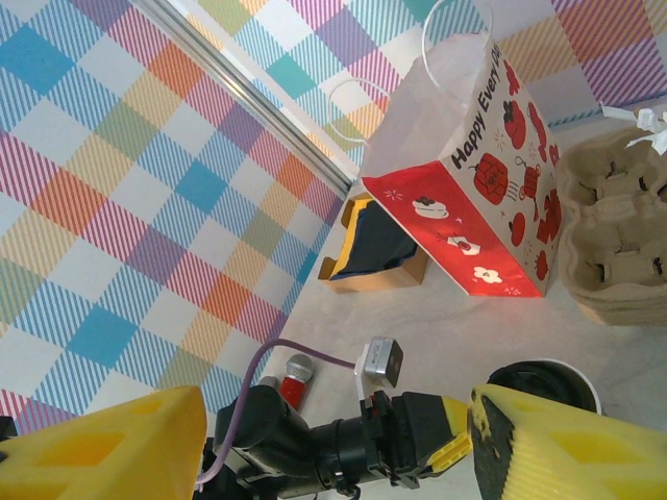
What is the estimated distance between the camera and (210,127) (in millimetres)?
888

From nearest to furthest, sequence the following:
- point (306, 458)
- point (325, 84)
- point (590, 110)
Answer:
1. point (306, 458)
2. point (590, 110)
3. point (325, 84)

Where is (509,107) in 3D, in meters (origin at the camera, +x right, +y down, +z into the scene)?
(0.197, -0.157, 0.444)

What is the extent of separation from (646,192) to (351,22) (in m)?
0.515

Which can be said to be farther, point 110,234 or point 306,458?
point 110,234

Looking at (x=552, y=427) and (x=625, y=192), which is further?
(x=625, y=192)

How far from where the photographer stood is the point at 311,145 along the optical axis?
1.022 m

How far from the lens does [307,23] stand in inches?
28.72

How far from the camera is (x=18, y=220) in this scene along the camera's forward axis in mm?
664

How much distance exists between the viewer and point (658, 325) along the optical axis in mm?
380

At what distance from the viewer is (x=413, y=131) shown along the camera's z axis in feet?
1.436

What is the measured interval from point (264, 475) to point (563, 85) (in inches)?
26.75

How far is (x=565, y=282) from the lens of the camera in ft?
1.318

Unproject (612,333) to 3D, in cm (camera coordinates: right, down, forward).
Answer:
(30.6, 8.9, 43.7)

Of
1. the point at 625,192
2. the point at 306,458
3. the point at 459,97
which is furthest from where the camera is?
the point at 625,192

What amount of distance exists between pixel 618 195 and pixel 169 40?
0.850 meters

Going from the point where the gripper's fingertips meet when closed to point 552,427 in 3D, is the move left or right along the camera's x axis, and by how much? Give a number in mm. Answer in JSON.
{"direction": "right", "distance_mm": 37}

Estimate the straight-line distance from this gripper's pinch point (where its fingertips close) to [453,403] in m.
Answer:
0.299

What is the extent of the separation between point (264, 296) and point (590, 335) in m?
0.665

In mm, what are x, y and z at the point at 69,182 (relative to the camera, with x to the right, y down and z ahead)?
(-456, -121, 714)

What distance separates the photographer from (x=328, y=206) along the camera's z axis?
3.582 ft

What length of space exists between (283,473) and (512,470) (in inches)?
12.88

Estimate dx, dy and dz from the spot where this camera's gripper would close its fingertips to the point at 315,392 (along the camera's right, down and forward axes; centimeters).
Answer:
(-2.5, 20.9, 61.6)

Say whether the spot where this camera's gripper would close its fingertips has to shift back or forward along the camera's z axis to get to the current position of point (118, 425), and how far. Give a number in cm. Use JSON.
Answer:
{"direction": "back", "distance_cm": 2.1}

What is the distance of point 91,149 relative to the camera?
739 millimetres

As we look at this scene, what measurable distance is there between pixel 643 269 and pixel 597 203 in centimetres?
7.9

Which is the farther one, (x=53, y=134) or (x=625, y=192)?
(x=53, y=134)
